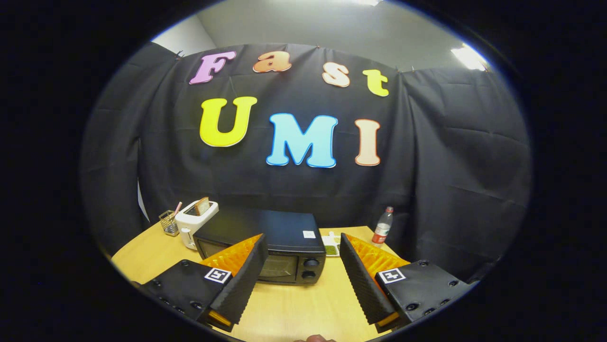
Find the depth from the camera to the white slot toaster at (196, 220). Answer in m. ~0.382 m
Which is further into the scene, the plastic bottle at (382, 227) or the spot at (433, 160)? the spot at (433, 160)
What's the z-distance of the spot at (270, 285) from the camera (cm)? ~31.1 cm
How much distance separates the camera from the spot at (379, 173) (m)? ~0.870 m
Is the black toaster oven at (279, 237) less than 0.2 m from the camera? no
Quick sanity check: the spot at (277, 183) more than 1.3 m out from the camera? no
